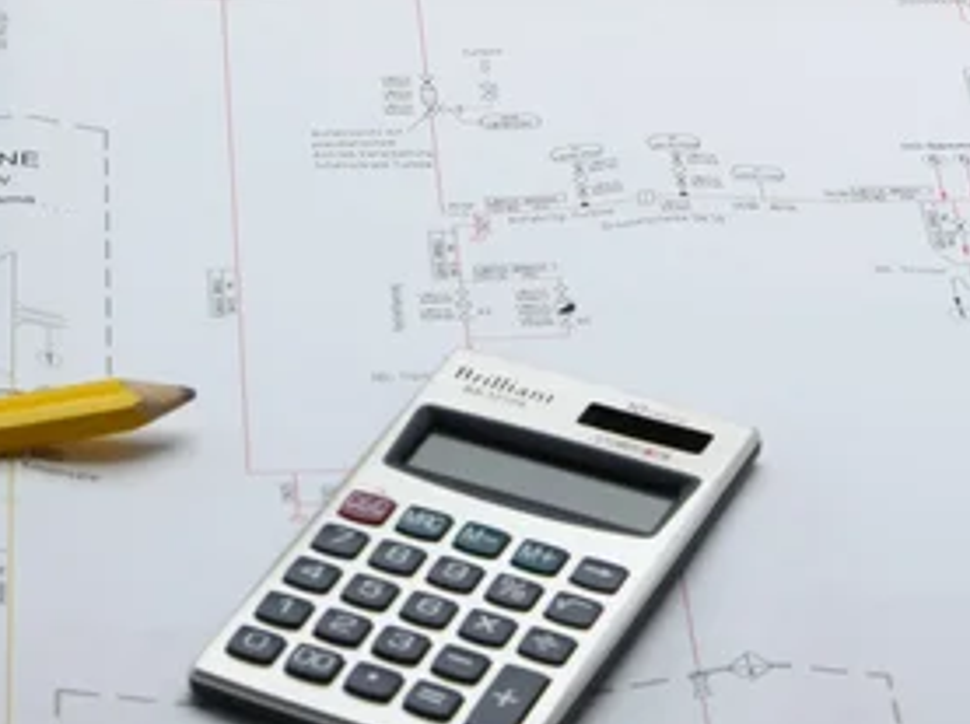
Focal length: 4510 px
Q1. please estimate depth for the calculator display screen
Give it in centimetres. Use a full sentence.
A1. The calculator display screen has a depth from the camera of 91.6 cm.

Q2. How far is the calculator keypad located at [428, 613] from me, looking through this camera, in centimetres? Use a full sentence.
A2. From the lens, the calculator keypad located at [428, 613] is about 87.7 cm away.

Q3. Does the gap between the lens and the calculator exceed 60 cm? True or false?
A3. True.

Q4. Please estimate how far the calculator keypad located at [428, 613] lies from the calculator located at [477, 568]. Give it in centimetres. Use a full sentence.
A4. The distance from the calculator keypad located at [428, 613] to the calculator located at [477, 568] is 1.8 cm.

Q5. What's the distance from my viewpoint to the point at [467, 5], in centimetres? Use a full sentence.
A5. The camera depth at the point at [467, 5] is 105.9 cm.

Q6. Estimate how far the calculator display screen located at [541, 477] lies from the point at [467, 5] in the physical scene. Give it in centimetres. Use a full sentence.
A6. The calculator display screen located at [541, 477] lies at a distance from the point at [467, 5] of about 17.1 cm.

Q7. What's the distance to the point at [926, 452] from the camera position, in centimetres? Use a full sentence.
A7. Measured from the camera, the point at [926, 452] is 93.0 cm away.

